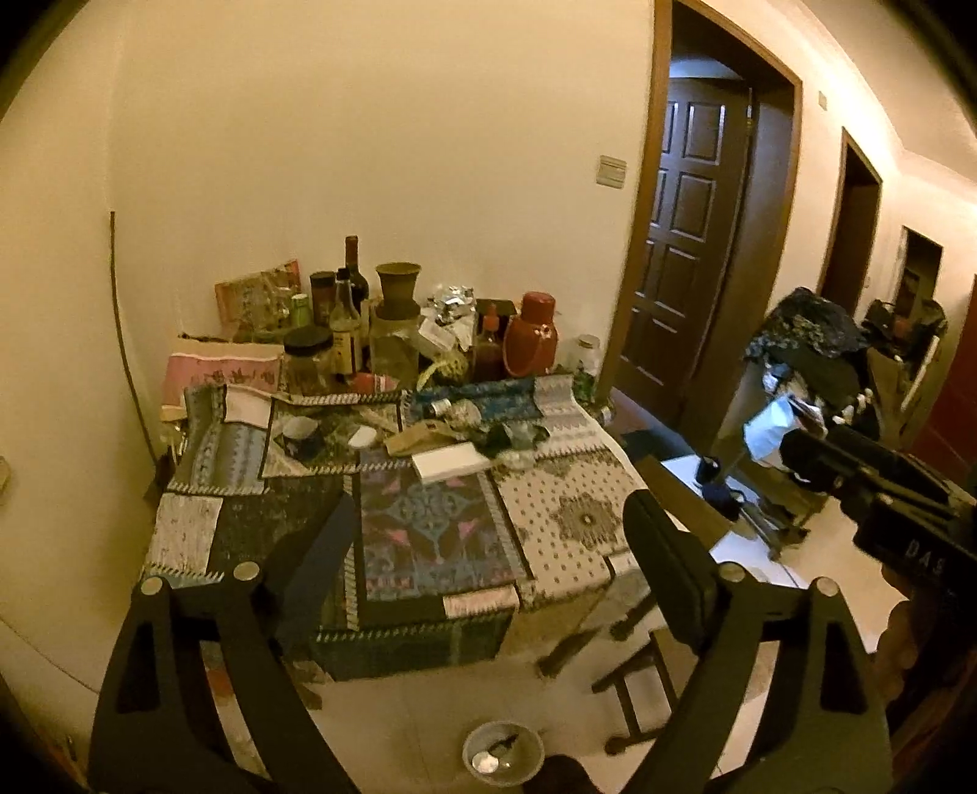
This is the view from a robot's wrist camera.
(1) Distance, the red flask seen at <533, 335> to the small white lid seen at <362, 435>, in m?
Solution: Roughly 0.353 meters
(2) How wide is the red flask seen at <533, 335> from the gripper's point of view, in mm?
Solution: Roughly 99 millimeters
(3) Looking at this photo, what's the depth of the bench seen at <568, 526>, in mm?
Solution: Roughly 476 millimeters
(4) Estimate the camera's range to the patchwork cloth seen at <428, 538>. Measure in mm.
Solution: Roughly 442 millimeters
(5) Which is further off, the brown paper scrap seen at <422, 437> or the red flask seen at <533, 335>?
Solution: The red flask
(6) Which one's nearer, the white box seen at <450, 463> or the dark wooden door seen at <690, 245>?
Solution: The white box
